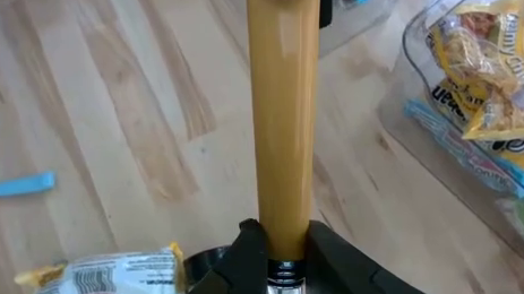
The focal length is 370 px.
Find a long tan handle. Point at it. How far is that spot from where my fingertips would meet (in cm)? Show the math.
Where the fingertips would meet: pixel (292, 244), depth ≈ 10.9 cm
Long tan handle: pixel (283, 16), depth ≈ 8.5 cm
Forward = object depth - fingertip depth = 8.5 - 10.9 = -2.4 cm
Right of the fingertips ≈ -0.4 cm
Down from the fingertips ≈ -5.7 cm
Distance = √(forward² + right² + down²) = √((-2.4)² + (-0.4)² + (-5.7)²) = 6.2 cm
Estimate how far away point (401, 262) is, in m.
0.312
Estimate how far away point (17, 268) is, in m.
0.324
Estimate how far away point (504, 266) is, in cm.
30.7
